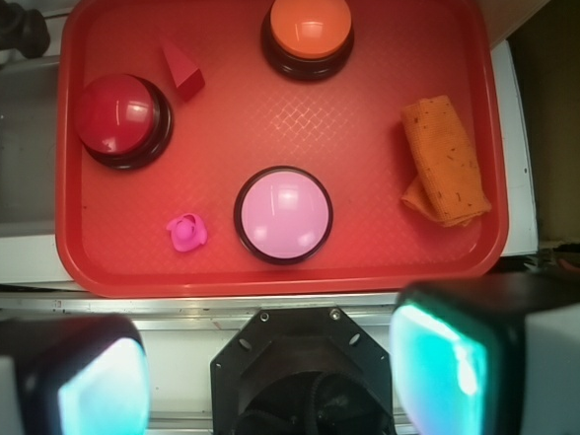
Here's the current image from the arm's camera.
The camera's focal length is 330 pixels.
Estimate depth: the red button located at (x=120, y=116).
The distance between the lens and the red button located at (x=120, y=116) is 10.7 inches.
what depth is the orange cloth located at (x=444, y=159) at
Seen from the camera, the orange cloth located at (x=444, y=159) lies at a depth of 11.3 inches.
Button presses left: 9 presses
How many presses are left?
There are 9 presses left.
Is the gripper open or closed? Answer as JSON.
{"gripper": "open"}
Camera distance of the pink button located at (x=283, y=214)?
The photo places the pink button located at (x=283, y=214) at a depth of 10.7 inches.
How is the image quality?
Tray sharp, gripper fingers blurry
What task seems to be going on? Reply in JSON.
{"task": "pressing buttons or handling items on a tray"}
